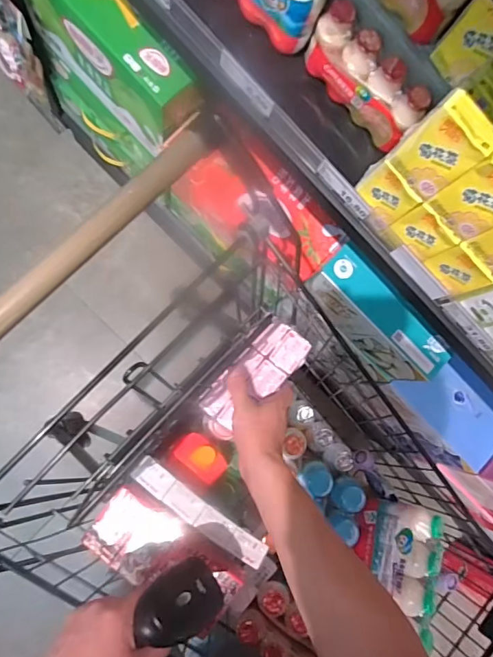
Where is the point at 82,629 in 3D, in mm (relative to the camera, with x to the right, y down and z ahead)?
(-152, 280, 399)

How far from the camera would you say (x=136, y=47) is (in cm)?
74.7

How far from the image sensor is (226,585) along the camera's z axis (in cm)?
55.2

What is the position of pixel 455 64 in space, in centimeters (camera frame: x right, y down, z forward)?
(23.9, -29.9, 53.9)

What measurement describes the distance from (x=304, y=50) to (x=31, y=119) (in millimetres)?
962

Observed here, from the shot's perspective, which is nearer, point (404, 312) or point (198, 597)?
point (198, 597)

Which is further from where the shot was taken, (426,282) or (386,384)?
(386,384)

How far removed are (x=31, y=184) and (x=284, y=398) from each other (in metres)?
1.07

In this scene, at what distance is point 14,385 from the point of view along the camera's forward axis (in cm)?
120.3

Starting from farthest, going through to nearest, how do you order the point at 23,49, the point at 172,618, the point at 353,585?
the point at 23,49 → the point at 172,618 → the point at 353,585

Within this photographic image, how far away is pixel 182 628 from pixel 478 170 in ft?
1.71

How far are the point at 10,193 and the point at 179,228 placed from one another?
0.47 m

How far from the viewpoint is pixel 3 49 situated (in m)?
0.91

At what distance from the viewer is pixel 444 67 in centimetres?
55.1

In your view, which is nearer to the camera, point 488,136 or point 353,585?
point 353,585

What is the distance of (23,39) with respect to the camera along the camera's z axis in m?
0.85

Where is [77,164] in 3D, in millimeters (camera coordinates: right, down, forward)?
(-470, -454, 1303)

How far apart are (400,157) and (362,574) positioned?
42.2 centimetres

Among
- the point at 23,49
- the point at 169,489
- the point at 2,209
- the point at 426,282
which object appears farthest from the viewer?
the point at 2,209

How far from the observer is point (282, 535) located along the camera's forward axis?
406 mm

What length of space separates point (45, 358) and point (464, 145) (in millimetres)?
1117

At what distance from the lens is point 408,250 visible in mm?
611

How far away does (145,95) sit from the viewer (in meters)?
0.76
